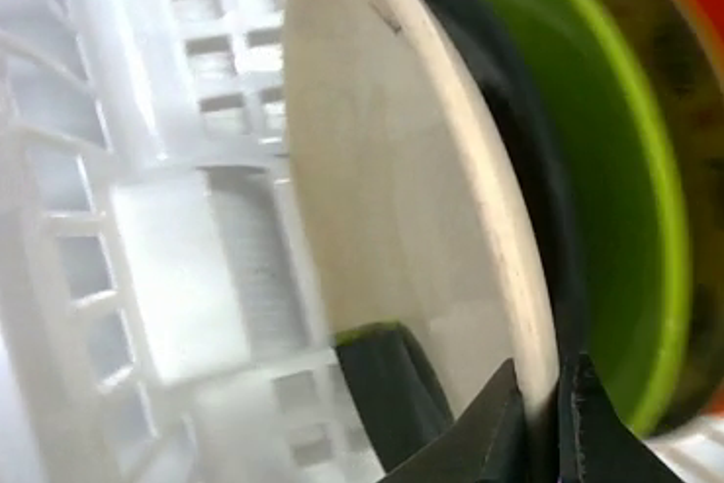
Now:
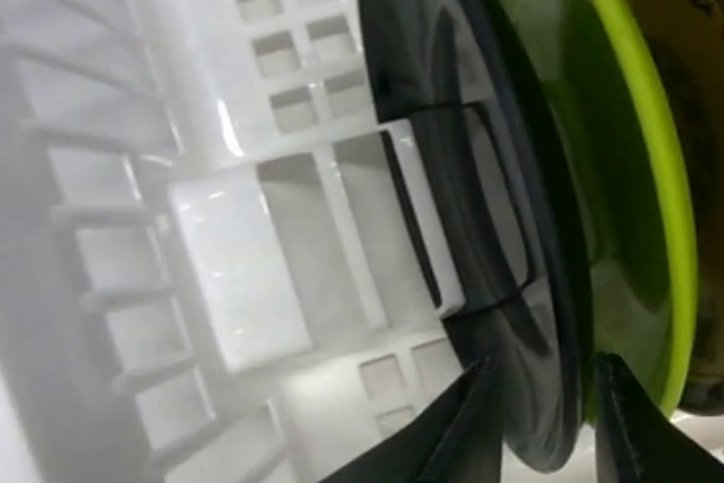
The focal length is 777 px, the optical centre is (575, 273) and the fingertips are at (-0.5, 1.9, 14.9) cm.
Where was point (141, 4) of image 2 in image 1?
out of view
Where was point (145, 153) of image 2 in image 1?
[87, 152]
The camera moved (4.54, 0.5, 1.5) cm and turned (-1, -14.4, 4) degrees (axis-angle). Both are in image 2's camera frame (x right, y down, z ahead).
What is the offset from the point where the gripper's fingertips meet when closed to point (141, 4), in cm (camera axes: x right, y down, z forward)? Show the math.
Match in image 1: out of view, so can't triangulate
Depth ≈ 26.0 cm
Right of the camera ≈ -14.7 cm
Down from the camera ≈ -9.1 cm
From the fingertips = (right, down, depth) - fingertips = (-14.7, -9.1, 26.0) - (-0.5, 1.9, 14.9) = (-14.2, -11.0, 11.1) cm
Is that point where the fingertips would close? no
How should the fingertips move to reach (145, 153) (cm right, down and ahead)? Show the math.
Match in image 1: (87, 152)
Lens distortion: small
Without the rotation = (87, 152) rotated by (1, 14.4, -4) degrees = (319, 177)
Disparity in x = 319 - 145 = 174 px
Pixels from centre = 319 - 575 = -256 px
Depth = (focal length * move right - pixels from centre * move ahead) / disparity = (777 * 4.54 - (-256) * 1.5) / 174 = (3527.58 - (-384)) / 174 = 3911.58 / 174 = 22.5 cm
Right of the camera ≈ -12.6 cm
Down from the camera ≈ -3.5 cm
From the fingertips = (right, down, depth) - fingertips = (-12.6, -3.5, 22.5) - (-0.5, 1.9, 14.9) = (-12.1, -5.4, 7.6) cm
Is that point where the fingertips would close? no
